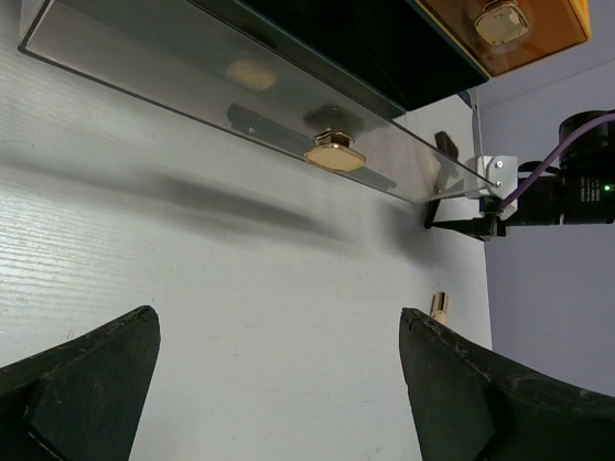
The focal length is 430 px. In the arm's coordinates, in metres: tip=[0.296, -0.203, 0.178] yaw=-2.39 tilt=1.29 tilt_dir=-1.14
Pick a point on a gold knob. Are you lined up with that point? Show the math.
Gold knob: pixel (331, 153)
Going straight down, the gripper lands at: (81, 344)
Gap right in the picture ≈ 0.077 m
Gap up in the picture ≈ 0.109 m
Picture right, in the arm's axes = (cos(yaw), sin(yaw)) = (cos(-2.39), sin(-2.39)) = (-0.731, -0.683)
Picture up, in the arm's axes = (-sin(yaw), cos(yaw)) = (0.683, -0.731)
Move = gap right × picture right + gap up × picture up = 0.077 × (-0.731, -0.683) + 0.109 × (0.683, -0.731) = (0.018, -0.132) m
Goal = tip + move = (0.296, -0.203) + (0.018, -0.132) = (0.314, -0.335) m
Length of the move = √(0.018² + (-0.132)²) = 0.133 m
Lined up (within 0.02 m)? 0.133 ≥ 0.02, so no
